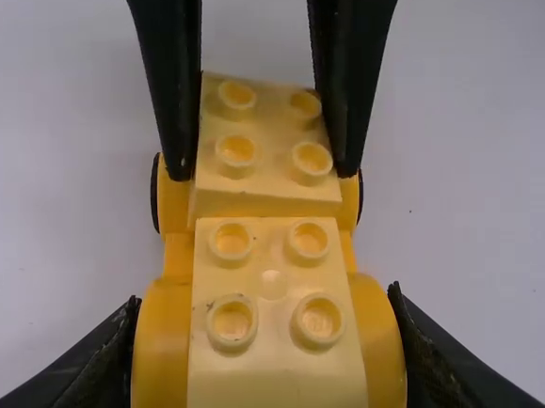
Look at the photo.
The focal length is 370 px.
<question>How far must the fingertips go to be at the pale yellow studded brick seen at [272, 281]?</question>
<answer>Roughly 1.0 inches</answer>
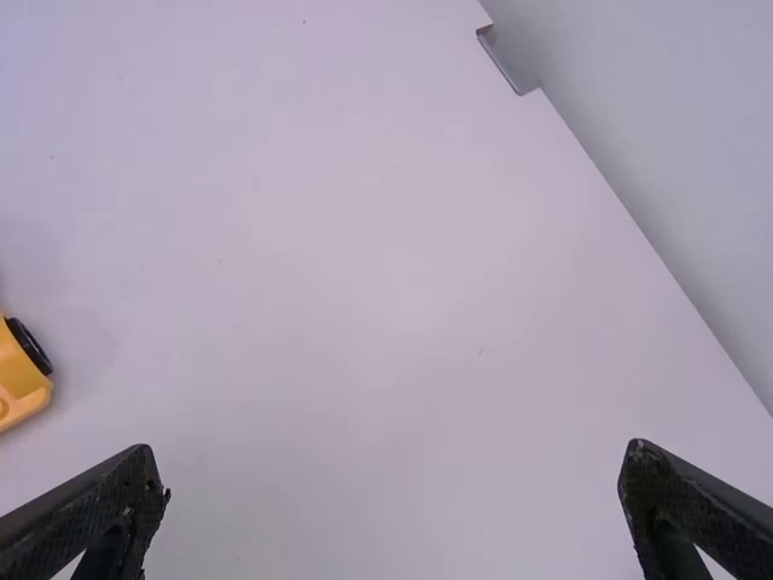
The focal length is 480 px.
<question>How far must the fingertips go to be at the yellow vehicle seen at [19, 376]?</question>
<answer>Roughly 6.2 inches</answer>
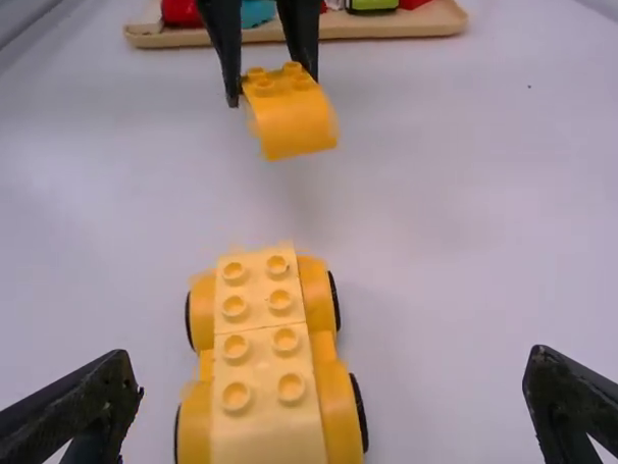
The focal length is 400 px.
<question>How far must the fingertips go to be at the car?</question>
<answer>Roughly 1.6 inches</answer>
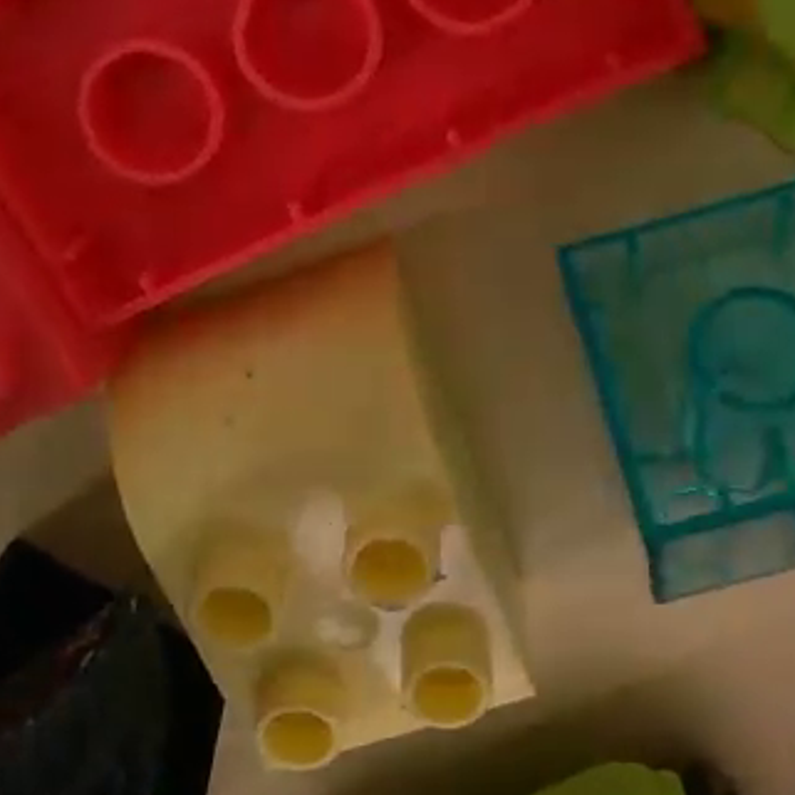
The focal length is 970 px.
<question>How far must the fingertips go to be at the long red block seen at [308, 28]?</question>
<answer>Roughly 2.4 inches</answer>
